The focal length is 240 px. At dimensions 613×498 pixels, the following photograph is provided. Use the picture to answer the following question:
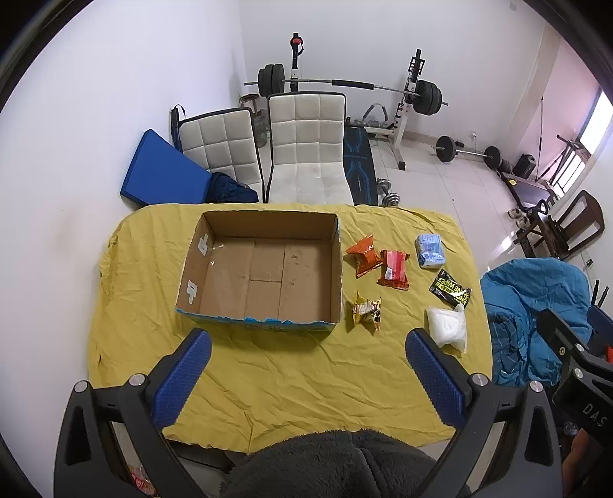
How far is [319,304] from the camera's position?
1.719 feet

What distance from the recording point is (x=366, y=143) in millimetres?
1694

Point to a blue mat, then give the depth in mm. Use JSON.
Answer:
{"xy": [160, 173], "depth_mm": 727}

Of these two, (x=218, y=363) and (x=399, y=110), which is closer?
(x=218, y=363)

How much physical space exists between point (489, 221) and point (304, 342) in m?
2.032

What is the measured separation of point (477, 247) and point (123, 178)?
7.010 ft

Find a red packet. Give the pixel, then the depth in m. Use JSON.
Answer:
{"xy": [394, 269], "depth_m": 0.550}

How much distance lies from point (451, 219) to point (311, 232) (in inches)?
18.86

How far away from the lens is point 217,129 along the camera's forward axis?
891mm

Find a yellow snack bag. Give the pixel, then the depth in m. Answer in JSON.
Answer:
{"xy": [367, 311], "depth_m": 0.479}

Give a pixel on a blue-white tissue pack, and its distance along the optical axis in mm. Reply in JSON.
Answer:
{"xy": [431, 249], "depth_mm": 574}

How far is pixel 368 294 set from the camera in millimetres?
544

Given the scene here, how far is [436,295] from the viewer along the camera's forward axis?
536mm

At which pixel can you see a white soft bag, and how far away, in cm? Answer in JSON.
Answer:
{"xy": [447, 327], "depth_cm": 45.1}

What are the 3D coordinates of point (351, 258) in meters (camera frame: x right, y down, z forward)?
(0.111, -0.007, 0.590)

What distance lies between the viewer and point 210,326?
49.3 centimetres

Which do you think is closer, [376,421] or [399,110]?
[376,421]

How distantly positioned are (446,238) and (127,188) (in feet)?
3.418

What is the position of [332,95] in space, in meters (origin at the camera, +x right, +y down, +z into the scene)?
(0.119, -0.786, 0.917)

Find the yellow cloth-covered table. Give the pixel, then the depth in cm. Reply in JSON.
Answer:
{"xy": [268, 382], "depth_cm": 44.0}

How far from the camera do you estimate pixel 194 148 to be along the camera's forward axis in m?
0.930

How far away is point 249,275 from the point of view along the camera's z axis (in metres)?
0.556

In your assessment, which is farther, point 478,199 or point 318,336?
point 478,199
